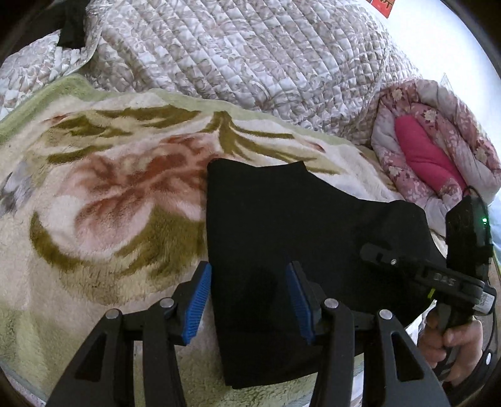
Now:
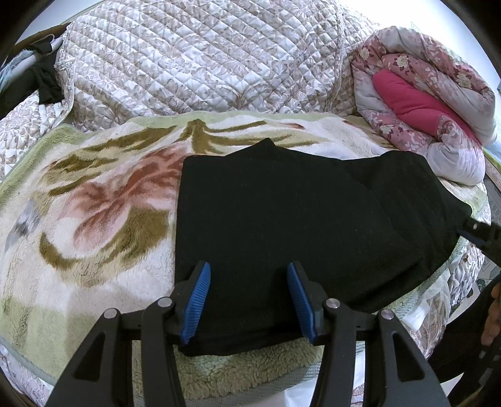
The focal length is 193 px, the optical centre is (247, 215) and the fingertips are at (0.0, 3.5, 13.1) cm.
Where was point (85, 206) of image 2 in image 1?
[89, 185]
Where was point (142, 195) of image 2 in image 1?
[170, 195]
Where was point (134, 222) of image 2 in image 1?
[163, 230]
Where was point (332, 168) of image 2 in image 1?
[349, 205]
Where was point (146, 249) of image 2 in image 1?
[180, 269]
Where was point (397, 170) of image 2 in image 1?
[400, 219]
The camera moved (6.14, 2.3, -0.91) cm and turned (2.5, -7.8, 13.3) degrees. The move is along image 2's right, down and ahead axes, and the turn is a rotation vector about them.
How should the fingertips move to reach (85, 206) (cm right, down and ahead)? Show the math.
In image 1: (89, 185)
Lens distortion: too large to triangulate
Depth ≈ 17.7 cm
Right of the camera ≈ -20.3 cm
Down from the camera ≈ -1.1 cm
From the fingertips = (right, down, depth) − fingertips = (-20.3, -1.1, 17.7) − (0.0, 3.5, 13.1) = (-20.3, -4.6, 4.6) cm
Would closing now pinch that exact spot? no
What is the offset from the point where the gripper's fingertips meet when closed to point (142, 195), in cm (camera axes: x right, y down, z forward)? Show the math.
In image 1: (170, 195)
Lens distortion: too large to triangulate
Depth ≈ 17.9 cm
Right of the camera ≈ -11.0 cm
Down from the camera ≈ -2.0 cm
From the fingertips = (right, down, depth) − fingertips = (-11.0, -2.0, 17.9) − (0.0, 3.5, 13.1) = (-11.0, -5.5, 4.8) cm
Would closing now pinch that exact spot? no
